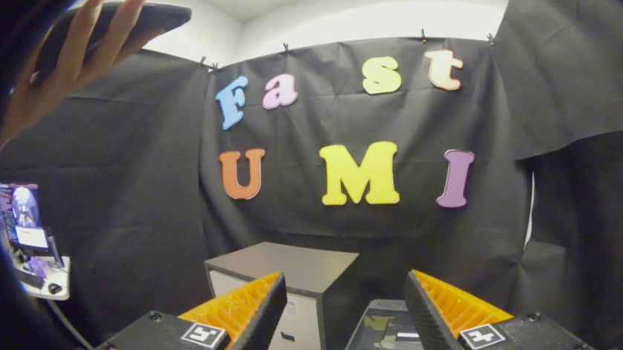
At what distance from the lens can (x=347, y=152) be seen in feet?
3.554

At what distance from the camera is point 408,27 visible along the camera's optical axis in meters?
1.050

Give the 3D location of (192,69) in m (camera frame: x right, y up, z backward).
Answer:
(-0.835, 0.804, -1.297)

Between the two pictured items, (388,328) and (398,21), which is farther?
(398,21)

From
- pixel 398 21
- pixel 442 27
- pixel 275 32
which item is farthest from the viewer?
pixel 275 32

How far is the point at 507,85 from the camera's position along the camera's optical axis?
0.724 m

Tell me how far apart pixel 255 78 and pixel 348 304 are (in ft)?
4.558

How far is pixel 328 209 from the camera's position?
112.2 centimetres

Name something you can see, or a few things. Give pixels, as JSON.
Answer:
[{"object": "monitor", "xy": [22, 217]}, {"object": "taller grey cabinet", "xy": [285, 317]}, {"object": "side desk", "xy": [48, 283]}, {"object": "dark phone", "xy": [157, 16]}]

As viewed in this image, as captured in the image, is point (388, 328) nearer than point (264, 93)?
Yes

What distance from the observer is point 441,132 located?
3.051 feet

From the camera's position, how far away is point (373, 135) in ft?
3.417

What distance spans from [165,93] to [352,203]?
130.0cm

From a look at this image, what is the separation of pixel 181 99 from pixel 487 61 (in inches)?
68.42

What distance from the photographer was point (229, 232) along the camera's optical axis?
1319 millimetres

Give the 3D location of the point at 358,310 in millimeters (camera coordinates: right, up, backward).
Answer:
(138, -519, -663)

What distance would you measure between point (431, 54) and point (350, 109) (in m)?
0.542

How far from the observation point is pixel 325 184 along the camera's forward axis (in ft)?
3.693
